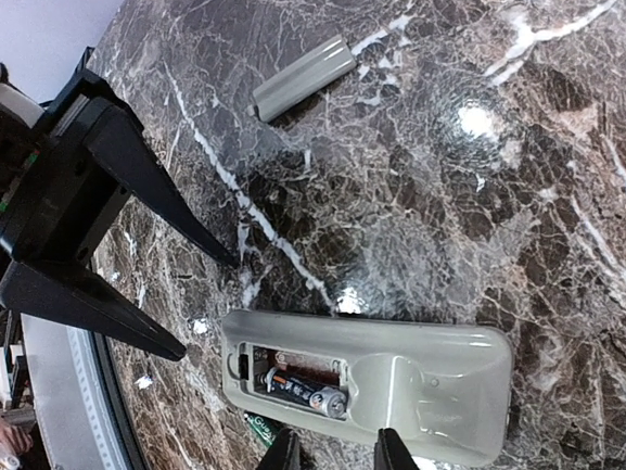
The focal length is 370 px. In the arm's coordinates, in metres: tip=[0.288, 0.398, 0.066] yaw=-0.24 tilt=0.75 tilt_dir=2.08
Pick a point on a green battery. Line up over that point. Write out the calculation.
Green battery: pixel (264, 428)
Spot straight below the gripper: (385, 413)
Offset right in the picture ≈ -0.073 m
Offset up in the picture ≈ -0.027 m
Picture right, in the arm's axes = (cos(yaw), sin(yaw)) = (cos(-0.24), sin(-0.24)) = (0.971, -0.238)
Picture up, in the arm's axes = (-sin(yaw), cos(yaw)) = (0.238, 0.971)
Move = offset right · picture right + offset up · picture up = -0.073 · (0.971, -0.238) + (-0.027) · (0.238, 0.971) = (-0.077, -0.009) m
Goal = tip + move = (0.288, 0.398) + (-0.077, -0.009) = (0.211, 0.389) m
Distance to move = √((-0.077)² + (-0.009)²) = 0.078 m
Lined up before moving (within 0.02 m)? 0.078 ≥ 0.02, so no
